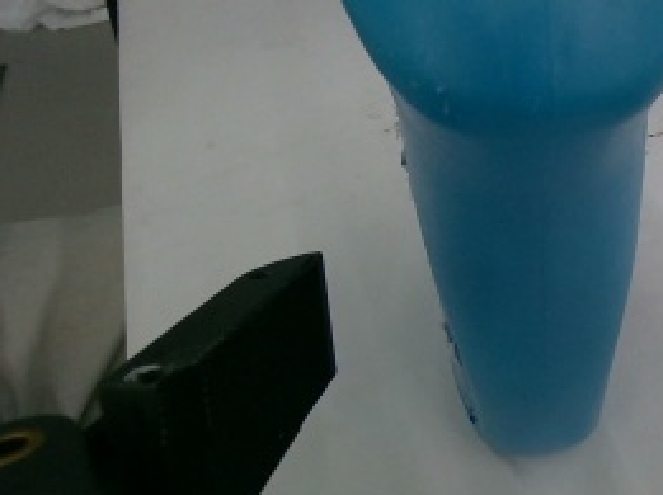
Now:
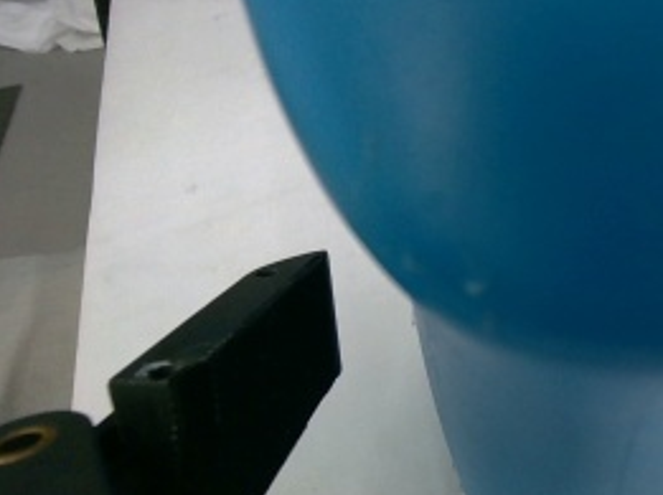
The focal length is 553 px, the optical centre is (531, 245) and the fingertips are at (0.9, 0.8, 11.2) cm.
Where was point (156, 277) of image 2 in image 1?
[187, 218]
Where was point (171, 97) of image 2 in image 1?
[183, 66]
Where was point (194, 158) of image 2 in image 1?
[209, 120]
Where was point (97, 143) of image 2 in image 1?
[120, 109]
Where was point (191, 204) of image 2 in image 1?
[211, 158]
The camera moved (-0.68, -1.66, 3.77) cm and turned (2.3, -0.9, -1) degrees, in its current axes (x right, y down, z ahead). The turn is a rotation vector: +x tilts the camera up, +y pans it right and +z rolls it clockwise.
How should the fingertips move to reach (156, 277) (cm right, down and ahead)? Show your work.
Same point in image 1: (187, 218)
Lens distortion: small
With the camera's turn undone = (187, 218) rotated by (-2.3, 0.9, 1) degrees = (200, 235)
Parallax in x = 200 - 156 = 44 px
Pixels from centre = 200 - 531 = -331 px
Depth = (focal length * move right - pixels from centre * move ahead) / parallax = (553 * (-0.68) - (-331) * 3.77) / 44 = (-376.04 - (-1247.87)) / 44 = 871.83 / 44 = 19.8 cm
Right of the camera = (x - centre x) * depth / focal length = (156 - 531) * 19.8 / 553 = -13.4 cm
Down from the camera = (y - centre y) * depth / focal length = (277 - 245) * 19.8 / 553 = 1.1 cm
Offset = (right, down, depth) - fingertips = (-13.4, 1.1, 19.8) - (0.9, 0.8, 11.2) = (-14.3, 0.3, 8.6) cm
Would the fingertips close on that exact spot? no
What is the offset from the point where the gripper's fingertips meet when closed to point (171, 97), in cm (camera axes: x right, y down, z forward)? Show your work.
Same point in image 1: (183, 66)
Lens distortion: small
With the camera's turn undone = (183, 66) rotated by (-2.3, 0.9, 1) degrees = (202, 86)
Parallax in x = 202 - 171 = 31 px
Pixels from centre = 202 - 531 = -329 px
Depth = (focal length * move right - pixels from centre * move ahead) / parallax = (553 * (-0.68) - (-329) * 3.77) / 31 = (-376.04 - (-1240.33)) / 31 = 864.29 / 31 = 27.9 cm
Right of the camera = (x - centre x) * depth / focal length = (171 - 531) * 27.9 / 553 = -18.2 cm
Down from the camera = (y - centre y) * depth / focal length = (97 - 245) * 27.9 / 553 = -7.5 cm
Offset = (right, down, depth) - fingertips = (-18.2, -7.5, 27.9) - (0.9, 0.8, 11.2) = (-19.1, -8.3, 16.7) cm
Would the fingertips close on that exact spot? no
